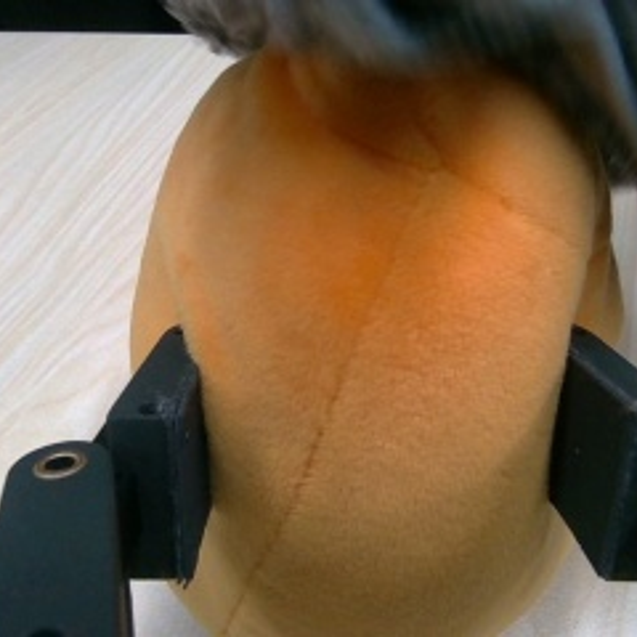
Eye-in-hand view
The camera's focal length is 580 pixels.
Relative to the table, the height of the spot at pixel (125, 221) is 0.00 metres.
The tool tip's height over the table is 0.08 metres.
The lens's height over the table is 0.17 metres.
